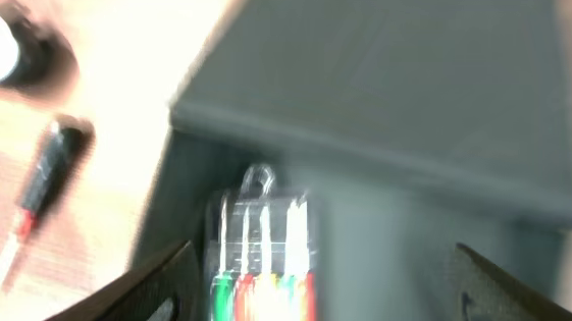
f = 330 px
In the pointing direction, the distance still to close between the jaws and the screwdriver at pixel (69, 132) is fifteen centimetres.
